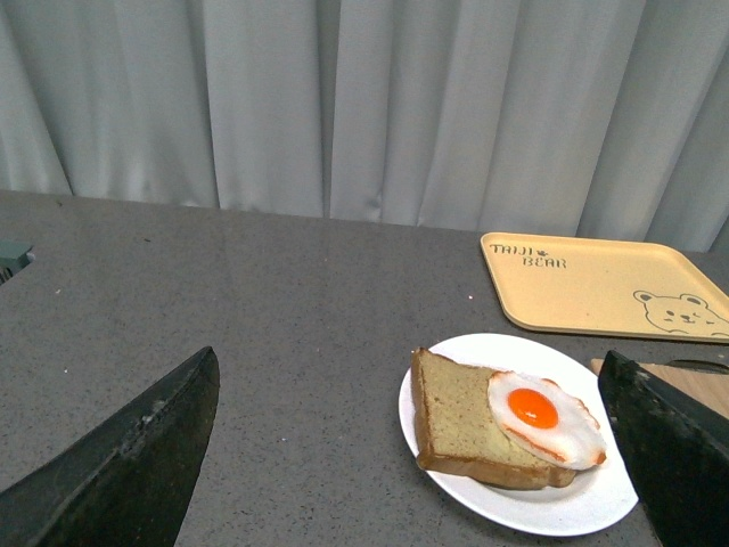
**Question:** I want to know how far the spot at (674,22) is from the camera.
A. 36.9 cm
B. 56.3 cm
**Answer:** B.

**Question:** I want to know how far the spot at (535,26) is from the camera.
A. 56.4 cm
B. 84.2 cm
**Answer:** A.

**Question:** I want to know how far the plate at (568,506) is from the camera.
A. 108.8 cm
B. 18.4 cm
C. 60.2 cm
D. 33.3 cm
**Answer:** D.

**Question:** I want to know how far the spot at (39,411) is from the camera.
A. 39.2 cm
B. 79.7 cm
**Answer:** A.

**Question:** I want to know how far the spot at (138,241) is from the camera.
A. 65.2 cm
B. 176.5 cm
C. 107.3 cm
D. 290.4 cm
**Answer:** A.

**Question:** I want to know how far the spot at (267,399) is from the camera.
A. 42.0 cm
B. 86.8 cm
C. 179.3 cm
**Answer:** A.

